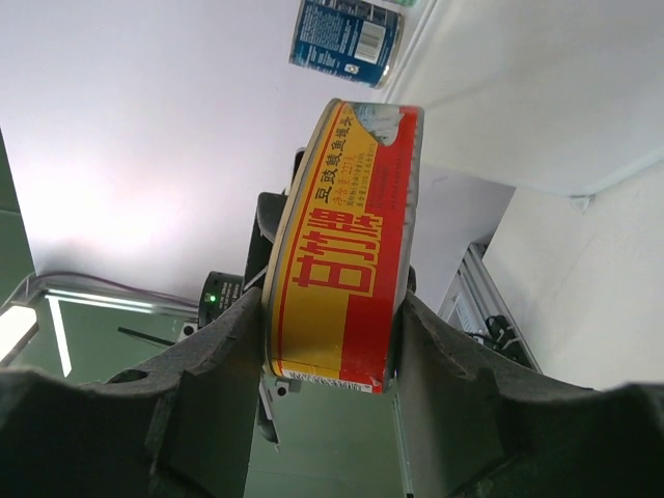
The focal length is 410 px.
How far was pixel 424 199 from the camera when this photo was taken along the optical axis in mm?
802

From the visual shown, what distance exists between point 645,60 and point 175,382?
40.0 cm

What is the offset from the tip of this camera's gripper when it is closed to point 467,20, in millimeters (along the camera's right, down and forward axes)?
(100, -187, 150)

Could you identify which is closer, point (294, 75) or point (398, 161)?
point (398, 161)

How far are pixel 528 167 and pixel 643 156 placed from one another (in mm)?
112

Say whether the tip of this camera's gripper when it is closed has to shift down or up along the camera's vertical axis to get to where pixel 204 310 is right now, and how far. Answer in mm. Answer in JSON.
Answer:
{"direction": "down", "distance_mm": 35}

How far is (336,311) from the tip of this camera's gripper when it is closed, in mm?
27

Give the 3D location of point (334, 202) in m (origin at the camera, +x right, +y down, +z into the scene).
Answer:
(0.000, -0.016, 0.140)

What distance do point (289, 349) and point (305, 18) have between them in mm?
396

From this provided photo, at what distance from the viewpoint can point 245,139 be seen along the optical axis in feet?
2.425

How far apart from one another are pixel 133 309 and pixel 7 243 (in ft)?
1.317

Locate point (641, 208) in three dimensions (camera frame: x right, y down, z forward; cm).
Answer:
(34.2, -4.5, 44.8)

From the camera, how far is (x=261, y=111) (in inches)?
28.01

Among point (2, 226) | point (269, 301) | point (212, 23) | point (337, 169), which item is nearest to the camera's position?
point (269, 301)

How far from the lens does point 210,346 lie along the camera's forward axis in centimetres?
9.1

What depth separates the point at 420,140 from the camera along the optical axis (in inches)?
6.31

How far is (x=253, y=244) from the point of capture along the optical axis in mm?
282

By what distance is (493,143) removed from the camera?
444 millimetres

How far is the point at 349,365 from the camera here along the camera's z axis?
125mm

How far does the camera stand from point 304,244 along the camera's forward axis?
13.0 cm

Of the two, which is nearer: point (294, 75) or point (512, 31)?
point (512, 31)

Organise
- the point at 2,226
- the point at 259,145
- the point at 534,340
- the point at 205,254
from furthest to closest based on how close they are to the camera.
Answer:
the point at 2,226
the point at 205,254
the point at 259,145
the point at 534,340

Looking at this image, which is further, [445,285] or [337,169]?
[445,285]

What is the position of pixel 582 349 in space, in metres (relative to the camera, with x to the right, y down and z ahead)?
(0.307, 0.125, 0.499)

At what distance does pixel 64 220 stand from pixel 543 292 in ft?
2.979

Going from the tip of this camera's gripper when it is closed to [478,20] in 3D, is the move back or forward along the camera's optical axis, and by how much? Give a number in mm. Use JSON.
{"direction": "forward", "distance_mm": 149}

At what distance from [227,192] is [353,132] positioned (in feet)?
2.213
